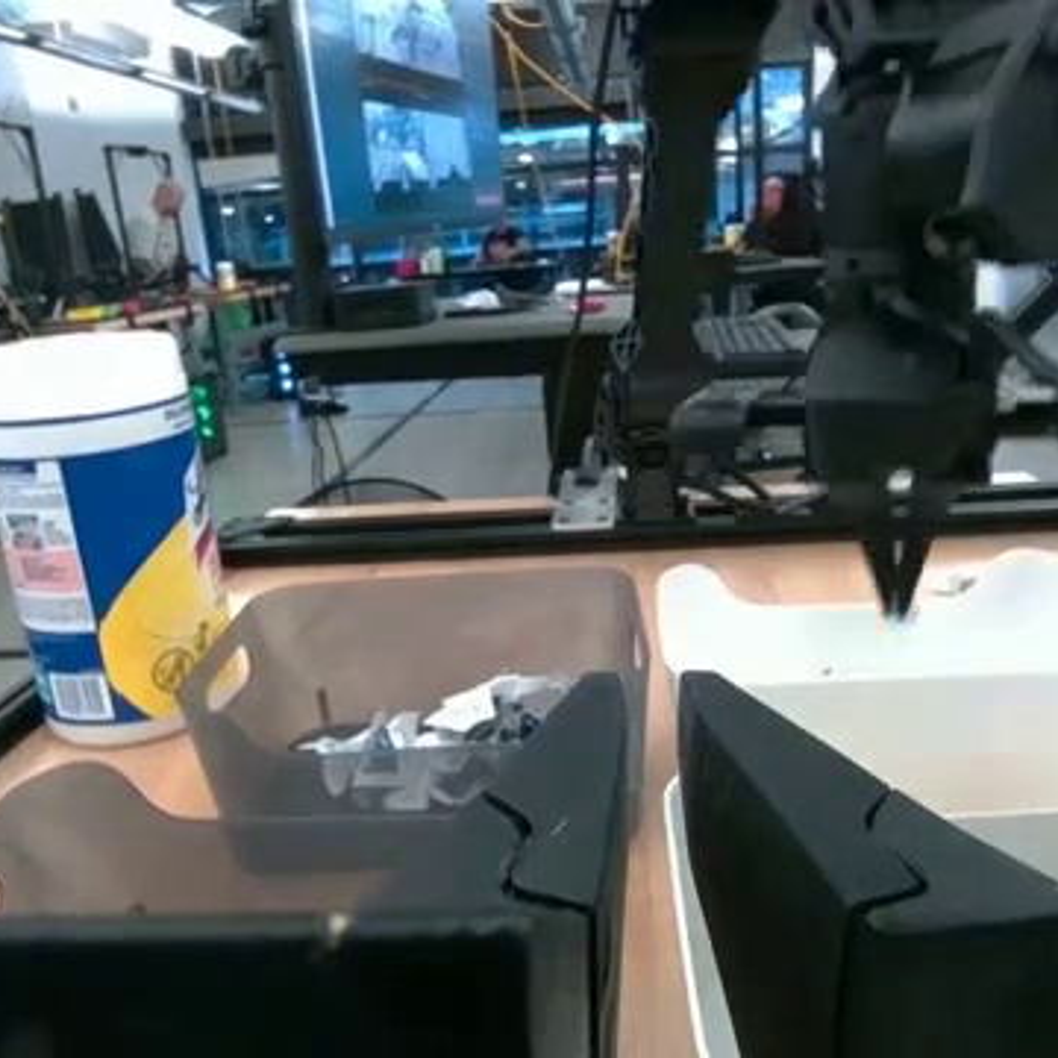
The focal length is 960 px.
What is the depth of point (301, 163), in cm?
108.6
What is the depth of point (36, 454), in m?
0.45
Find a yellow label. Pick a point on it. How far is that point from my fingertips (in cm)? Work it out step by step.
Where the fingertips would meet: pixel (643, 705), depth ≈ 11.0 cm
Yellow label: pixel (160, 633), depth ≈ 50.1 cm
Forward = object depth - fingertip depth = 50.1 - 11.0 = 39.1 cm
Right of the fingertips ≈ -21.8 cm
Down from the fingertips ≈ 3.1 cm
Straight-line distance = sqrt(forward^2 + right^2 + down^2) = sqrt(39.1^2 + (-21.8)^2 + 3.1^2) = 44.9 cm
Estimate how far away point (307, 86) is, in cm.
105.6
